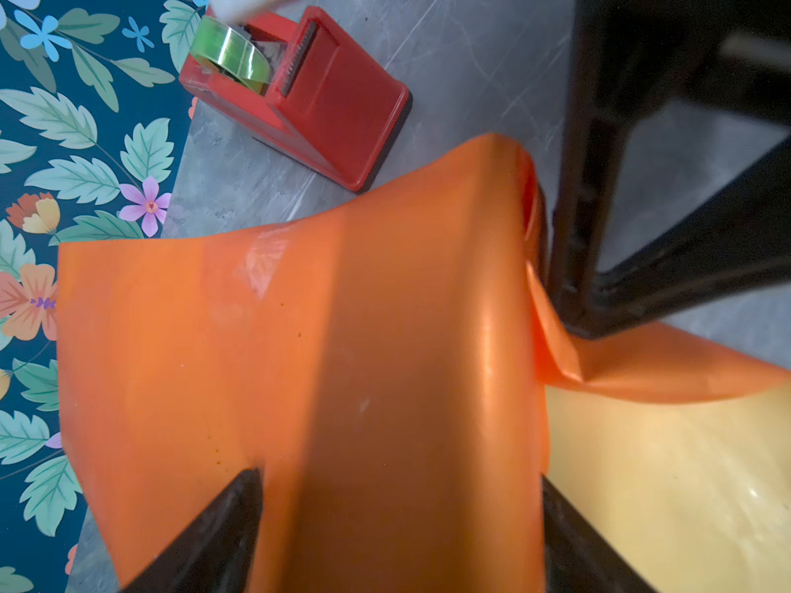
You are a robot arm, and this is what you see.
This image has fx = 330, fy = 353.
(1) To grab the red tape dispenser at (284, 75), do I steer left or right? Reply in plain English.
Solution: Left, that's it.
(2) tcp to the red tape dispenser along the approach axis, how far
Reply in plain English.
Solution: 4.6 in from the fingertips.
(3) What is the up/down distance the TCP must travel in the tool frame to align with the red tape dispenser? Reply in plain English.
Solution: Jog 4.2 in up.
